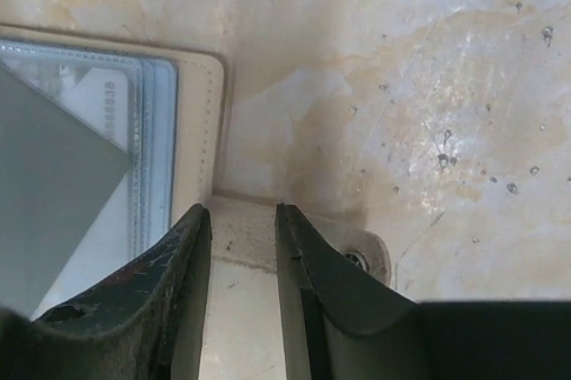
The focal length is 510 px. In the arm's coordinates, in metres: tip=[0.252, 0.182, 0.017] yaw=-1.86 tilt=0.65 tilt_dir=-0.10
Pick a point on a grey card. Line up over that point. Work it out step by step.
Grey card: at (47, 170)
Where the gripper would land: (247, 207)
Error right in the image ≈ -0.059 m
Error up in the image ≈ 0.010 m
Image right, in the arm's axes = (cos(yaw), sin(yaw)) = (cos(-1.86), sin(-1.86)) = (-0.285, -0.958)
Image up, in the arm's axes = (-sin(yaw), cos(yaw)) = (0.958, -0.285)
Move = error right × image right + error up × image up = -0.059 × (-0.285, -0.958) + 0.010 × (0.958, -0.285) = (0.026, 0.054) m
New position = tip + move = (0.252, 0.182) + (0.026, 0.054) = (0.278, 0.236) m
Length of the move = √(0.026² + 0.054²) = 0.060 m
Lined up before moving (within 0.02 m)? 0.060 ≥ 0.02, so no
